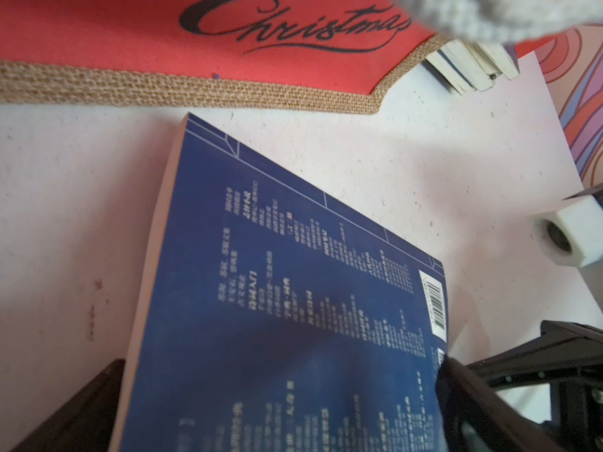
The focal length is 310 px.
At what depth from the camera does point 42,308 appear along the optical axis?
8.9 cm

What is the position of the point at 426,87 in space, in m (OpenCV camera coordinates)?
(0.111, -0.117, 0.277)

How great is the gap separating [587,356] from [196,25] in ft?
0.774

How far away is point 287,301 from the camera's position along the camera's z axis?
11.1 centimetres

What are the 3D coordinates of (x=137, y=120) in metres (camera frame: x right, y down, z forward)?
(-0.065, -0.039, 0.115)

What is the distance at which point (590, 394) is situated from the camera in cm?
18.2

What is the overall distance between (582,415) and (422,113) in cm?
20.7

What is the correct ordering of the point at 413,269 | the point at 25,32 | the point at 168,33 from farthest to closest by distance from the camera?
the point at 413,269
the point at 168,33
the point at 25,32

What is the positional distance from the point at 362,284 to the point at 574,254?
12.8 centimetres

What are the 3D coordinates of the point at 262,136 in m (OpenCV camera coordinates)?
(-0.020, -0.043, 0.153)

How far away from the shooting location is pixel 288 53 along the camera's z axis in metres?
0.146

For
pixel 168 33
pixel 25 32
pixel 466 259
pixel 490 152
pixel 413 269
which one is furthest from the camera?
pixel 490 152

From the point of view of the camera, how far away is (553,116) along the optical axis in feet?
1.788

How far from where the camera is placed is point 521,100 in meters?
0.453

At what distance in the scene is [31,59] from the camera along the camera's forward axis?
0.297 ft

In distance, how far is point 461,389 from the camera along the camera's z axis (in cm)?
8.9

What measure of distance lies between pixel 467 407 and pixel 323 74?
15.2cm

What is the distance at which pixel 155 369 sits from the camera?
75mm

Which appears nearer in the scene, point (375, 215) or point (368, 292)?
point (368, 292)

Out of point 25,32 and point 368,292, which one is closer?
point 25,32

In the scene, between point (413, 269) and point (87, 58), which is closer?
point (87, 58)

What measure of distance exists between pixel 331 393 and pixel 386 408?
0.034m

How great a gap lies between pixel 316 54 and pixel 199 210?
0.105 m
